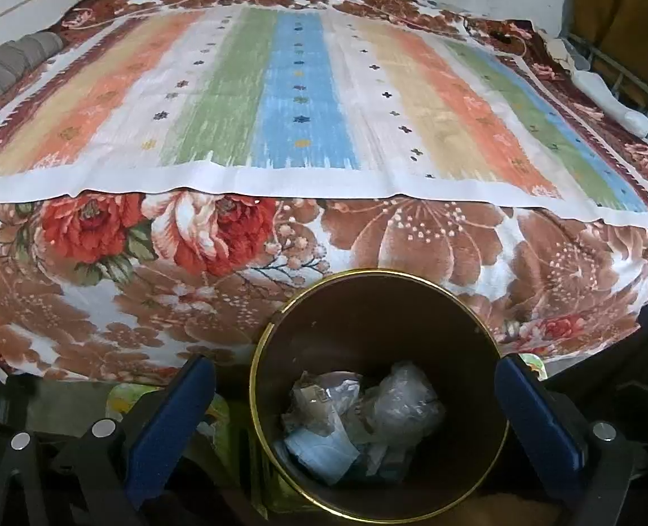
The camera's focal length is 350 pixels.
The collected trash — depth in cm?
=> 39.4 centimeters.
Depth to the bed located at (x=406, y=251), please. Give it in cm.
=> 34.0 centimeters.
Locate the striped cloth and estimate the distance from the camera (cm).
=> (x=293, y=99), 46.2 centimeters
